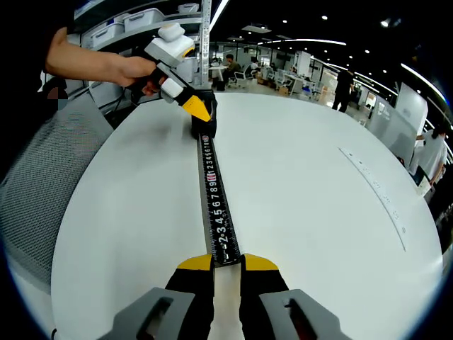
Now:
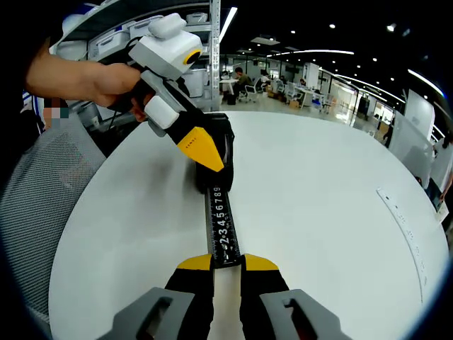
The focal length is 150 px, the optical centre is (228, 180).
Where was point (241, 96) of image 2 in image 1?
[231, 82]
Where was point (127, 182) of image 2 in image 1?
[138, 140]
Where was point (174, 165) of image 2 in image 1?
[173, 127]
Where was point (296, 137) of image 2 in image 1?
[270, 110]
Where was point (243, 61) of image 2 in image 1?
[234, 49]
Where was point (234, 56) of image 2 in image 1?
[225, 43]
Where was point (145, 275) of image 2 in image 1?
[153, 185]
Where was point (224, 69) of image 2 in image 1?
[214, 56]
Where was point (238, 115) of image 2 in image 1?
[227, 96]
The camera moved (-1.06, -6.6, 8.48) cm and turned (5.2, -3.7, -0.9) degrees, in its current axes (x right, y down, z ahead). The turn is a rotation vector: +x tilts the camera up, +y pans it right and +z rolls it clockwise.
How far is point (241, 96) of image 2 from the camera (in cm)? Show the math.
In image 1: (231, 82)
Lens distortion: too large to triangulate
Estimated depth ~ 361.4 cm
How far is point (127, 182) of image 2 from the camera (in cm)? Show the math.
In image 1: (138, 140)
Lens distortion: too large to triangulate
Estimated depth ~ 20.3 cm
